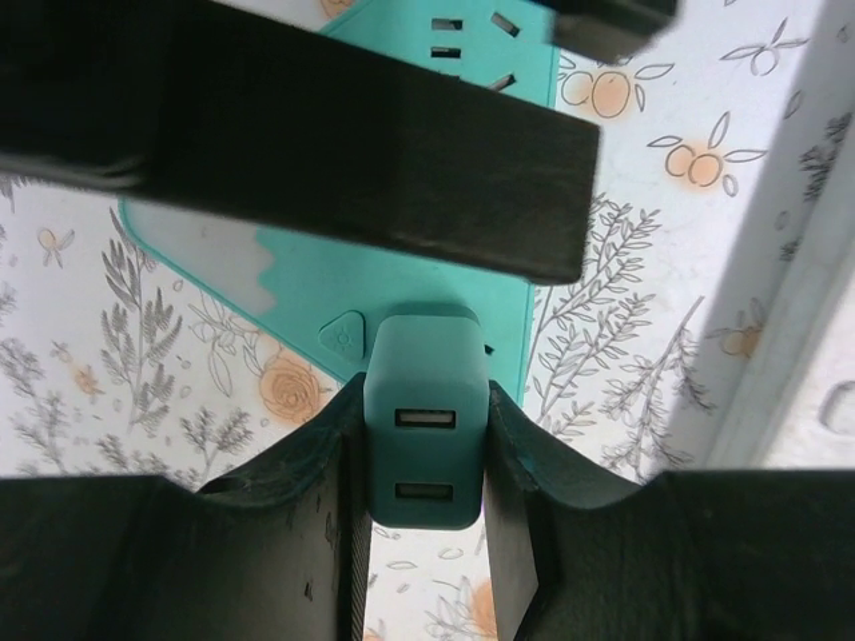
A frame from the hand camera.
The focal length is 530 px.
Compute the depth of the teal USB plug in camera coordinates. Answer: 107 millimetres
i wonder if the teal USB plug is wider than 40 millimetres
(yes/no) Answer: no
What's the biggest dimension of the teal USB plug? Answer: 50 millimetres
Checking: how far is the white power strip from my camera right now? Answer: 150 millimetres
